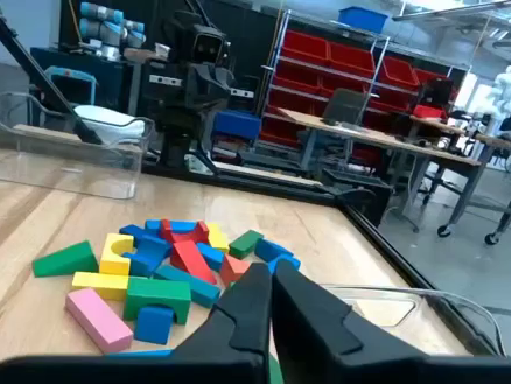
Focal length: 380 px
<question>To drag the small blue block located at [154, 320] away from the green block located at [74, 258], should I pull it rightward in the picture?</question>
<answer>yes</answer>
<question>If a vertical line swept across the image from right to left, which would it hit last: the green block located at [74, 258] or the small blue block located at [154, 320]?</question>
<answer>the green block</answer>
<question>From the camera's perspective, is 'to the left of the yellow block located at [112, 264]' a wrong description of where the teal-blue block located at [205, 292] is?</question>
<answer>yes</answer>
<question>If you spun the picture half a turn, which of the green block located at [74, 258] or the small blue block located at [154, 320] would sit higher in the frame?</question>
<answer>the small blue block</answer>
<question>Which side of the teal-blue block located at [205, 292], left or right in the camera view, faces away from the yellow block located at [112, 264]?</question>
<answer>right</answer>
